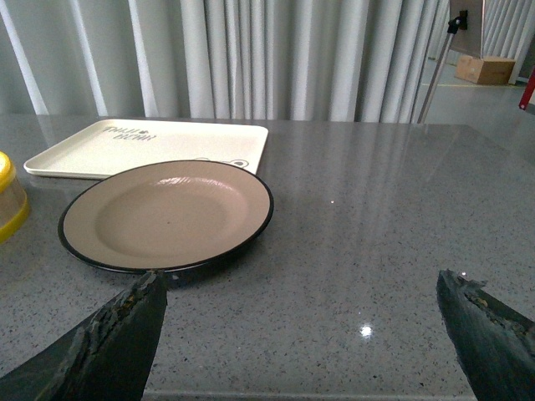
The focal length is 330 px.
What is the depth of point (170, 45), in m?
0.750
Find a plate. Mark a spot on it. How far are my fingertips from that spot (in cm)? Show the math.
Where the fingertips would meet: pixel (293, 279), depth ≈ 10.0 cm
Plate: pixel (170, 216), depth ≈ 40.0 cm
Forward = object depth - fingertip depth = 40.0 - 10.0 = 30.0 cm
Right of the fingertips ≈ -12.5 cm
Down from the fingertips ≈ -0.8 cm
Total distance = √(forward² + right² + down²) = √(30.0² + (-12.5)² + (-0.8)²) = 32.5 cm
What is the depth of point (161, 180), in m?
0.442
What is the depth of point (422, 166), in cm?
58.3
